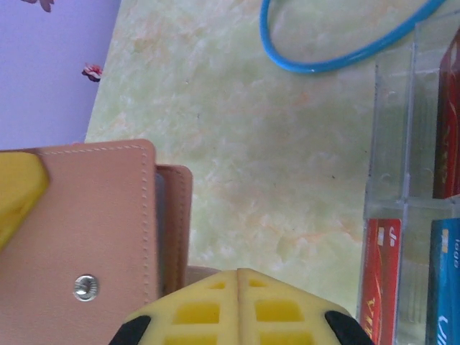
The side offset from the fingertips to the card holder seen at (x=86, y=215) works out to 0.05 m to the left.
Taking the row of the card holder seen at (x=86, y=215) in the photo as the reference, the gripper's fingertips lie below it.
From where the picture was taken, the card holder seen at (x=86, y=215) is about 0.10 m away.
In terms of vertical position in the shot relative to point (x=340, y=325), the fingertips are further up.
